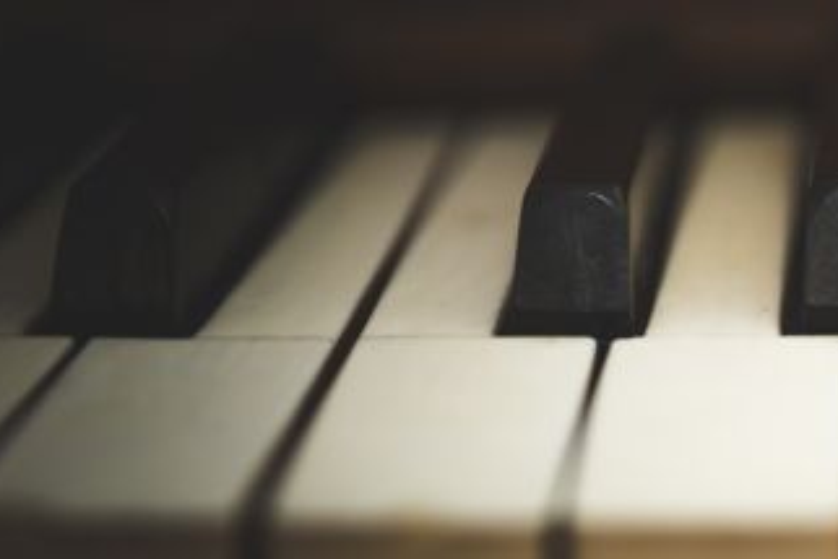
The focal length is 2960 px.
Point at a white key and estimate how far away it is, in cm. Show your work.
Position in the image: (334, 237)
Opposite edges: (251, 336), (435, 120)
Apparent size = √((435 - 251)² + (336 - 120)²) = 284 px
Real size ≈ 3.0 cm
Distance from the camera = focal length × real size / apparent size = 2960 × 3.0 / 284 = 31.3 cm
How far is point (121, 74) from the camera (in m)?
0.351
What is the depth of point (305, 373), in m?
0.279
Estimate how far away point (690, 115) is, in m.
0.358
